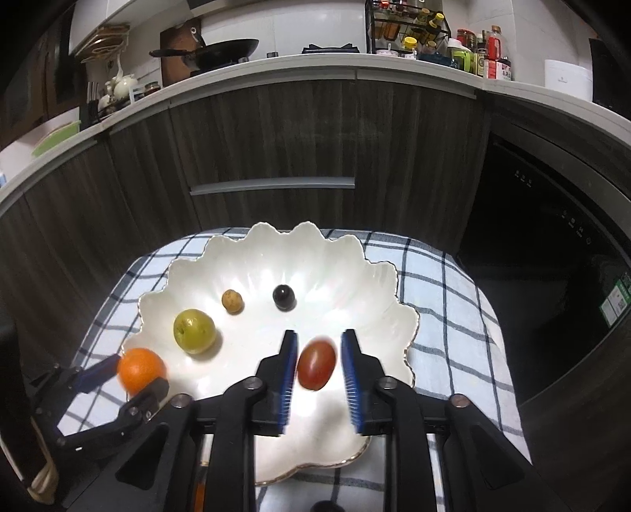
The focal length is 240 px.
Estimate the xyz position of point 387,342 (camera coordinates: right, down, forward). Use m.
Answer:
(0.062, 0.064, 0.208)

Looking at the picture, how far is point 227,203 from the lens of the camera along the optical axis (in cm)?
80.0

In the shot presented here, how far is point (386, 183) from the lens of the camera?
708mm

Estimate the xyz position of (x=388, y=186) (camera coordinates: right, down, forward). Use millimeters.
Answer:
(220, -269, 714)

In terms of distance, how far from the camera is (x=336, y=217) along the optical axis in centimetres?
81.1

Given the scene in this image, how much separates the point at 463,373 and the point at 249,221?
32.04 inches

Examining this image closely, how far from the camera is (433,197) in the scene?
716 mm

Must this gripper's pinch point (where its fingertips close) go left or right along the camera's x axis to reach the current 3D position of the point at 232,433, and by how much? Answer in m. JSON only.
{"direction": "left", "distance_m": 0.023}

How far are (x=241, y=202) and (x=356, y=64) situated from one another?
0.58 meters

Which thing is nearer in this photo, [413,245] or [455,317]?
[455,317]

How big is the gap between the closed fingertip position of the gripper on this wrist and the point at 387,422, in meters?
0.07

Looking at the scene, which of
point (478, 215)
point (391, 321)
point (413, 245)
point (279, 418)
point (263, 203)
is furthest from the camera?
point (263, 203)

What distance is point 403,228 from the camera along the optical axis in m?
0.81

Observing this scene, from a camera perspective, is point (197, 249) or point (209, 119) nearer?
point (197, 249)

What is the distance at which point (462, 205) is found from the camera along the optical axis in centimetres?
71.5

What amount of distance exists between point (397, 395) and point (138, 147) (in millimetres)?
1032

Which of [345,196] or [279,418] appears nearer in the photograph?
[279,418]

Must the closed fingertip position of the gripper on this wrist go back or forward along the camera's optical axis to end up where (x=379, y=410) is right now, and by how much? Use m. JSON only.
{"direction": "back", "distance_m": 0.065}

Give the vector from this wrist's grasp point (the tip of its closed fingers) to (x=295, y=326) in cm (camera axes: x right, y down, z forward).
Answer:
(-2.7, 2.5, 13.9)

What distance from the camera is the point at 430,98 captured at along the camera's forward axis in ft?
1.63

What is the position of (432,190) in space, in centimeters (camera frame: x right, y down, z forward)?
(36.9, -26.5, 70.0)

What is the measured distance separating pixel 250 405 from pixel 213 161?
815 millimetres

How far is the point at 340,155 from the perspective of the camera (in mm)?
663

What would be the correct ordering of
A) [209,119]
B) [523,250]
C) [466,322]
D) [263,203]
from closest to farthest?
[466,322] → [523,250] → [209,119] → [263,203]

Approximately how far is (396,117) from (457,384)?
65.8 centimetres

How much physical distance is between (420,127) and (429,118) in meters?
0.04

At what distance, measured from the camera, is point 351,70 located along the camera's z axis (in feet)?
1.56
